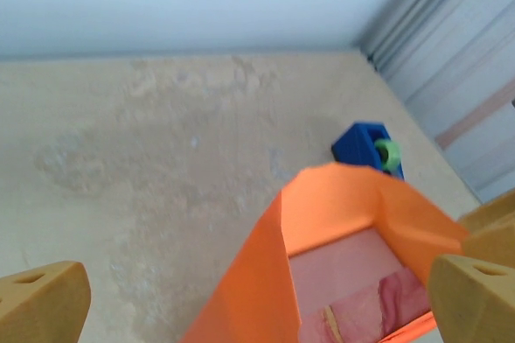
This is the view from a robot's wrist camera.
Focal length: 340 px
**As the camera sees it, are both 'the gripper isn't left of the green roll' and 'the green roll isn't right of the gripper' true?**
No.

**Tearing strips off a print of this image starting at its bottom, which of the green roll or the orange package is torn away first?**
The orange package.

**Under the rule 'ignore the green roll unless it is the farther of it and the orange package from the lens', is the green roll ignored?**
No.

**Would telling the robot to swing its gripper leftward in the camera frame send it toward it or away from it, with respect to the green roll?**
Away from it.

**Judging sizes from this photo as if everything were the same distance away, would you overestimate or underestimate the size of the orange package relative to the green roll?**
Overestimate.

